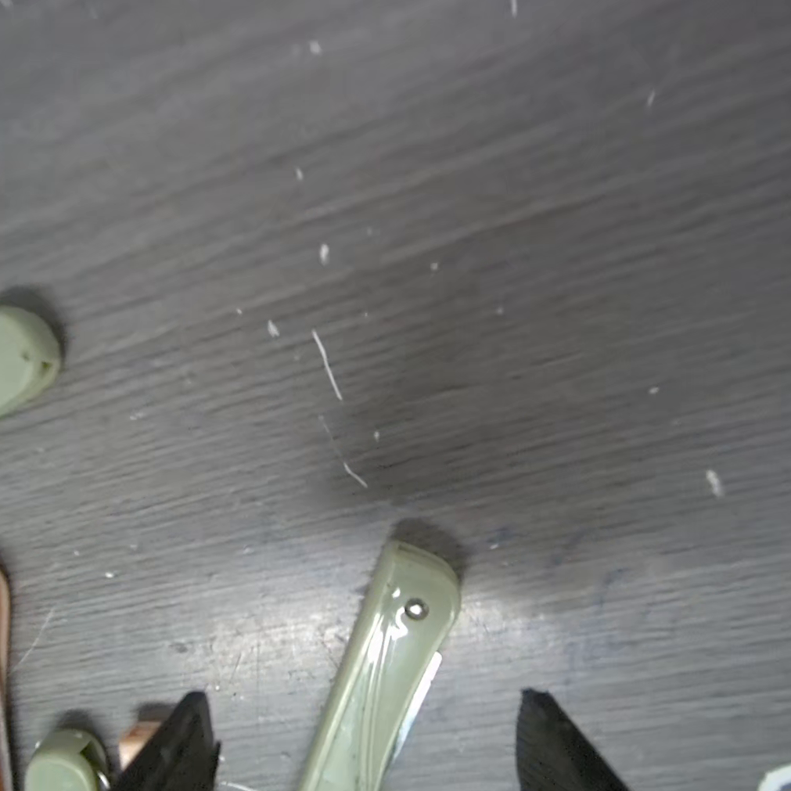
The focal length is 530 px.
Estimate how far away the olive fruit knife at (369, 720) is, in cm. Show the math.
True size ≈ 2.3 cm
Edges: (326, 705), (407, 734)
Size in pixels = √((407 − 326)² + (734 − 705)²) = 86 px
Depth = focal length × true size ÷ size in pixels = 530 × 2.3 ÷ 86 = 14.2 cm
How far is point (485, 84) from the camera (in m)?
0.114
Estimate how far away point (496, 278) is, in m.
0.120
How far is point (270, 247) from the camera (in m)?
0.127
